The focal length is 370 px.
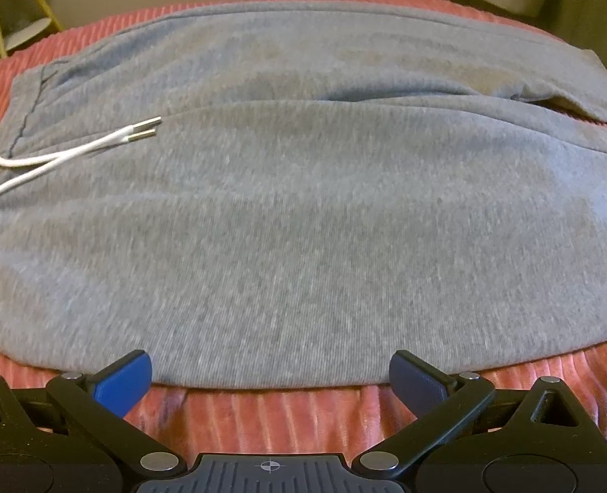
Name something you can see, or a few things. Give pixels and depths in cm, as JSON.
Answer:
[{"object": "white drawstring", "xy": [53, 159], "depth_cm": 23.8}]

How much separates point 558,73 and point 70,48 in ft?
2.36

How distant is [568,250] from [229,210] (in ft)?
0.77

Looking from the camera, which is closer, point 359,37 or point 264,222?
point 264,222

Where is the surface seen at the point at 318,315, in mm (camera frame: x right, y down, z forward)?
(8, 35, 189)

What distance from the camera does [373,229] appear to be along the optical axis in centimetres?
21.4

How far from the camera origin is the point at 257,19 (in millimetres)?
397

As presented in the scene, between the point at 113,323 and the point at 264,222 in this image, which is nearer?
the point at 113,323

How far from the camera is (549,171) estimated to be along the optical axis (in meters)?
0.25

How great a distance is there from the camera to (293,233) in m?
0.22

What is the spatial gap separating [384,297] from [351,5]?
1.449ft

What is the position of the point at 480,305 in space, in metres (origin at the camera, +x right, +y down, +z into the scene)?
(0.100, 0.032, 0.192)

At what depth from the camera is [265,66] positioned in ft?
1.01

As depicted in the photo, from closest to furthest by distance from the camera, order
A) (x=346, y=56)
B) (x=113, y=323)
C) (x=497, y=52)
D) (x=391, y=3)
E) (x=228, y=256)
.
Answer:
(x=113, y=323)
(x=228, y=256)
(x=346, y=56)
(x=497, y=52)
(x=391, y=3)

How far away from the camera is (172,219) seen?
228mm

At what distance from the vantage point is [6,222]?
204 millimetres

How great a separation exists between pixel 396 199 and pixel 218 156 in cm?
12.9

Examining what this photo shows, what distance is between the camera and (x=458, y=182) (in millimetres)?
234
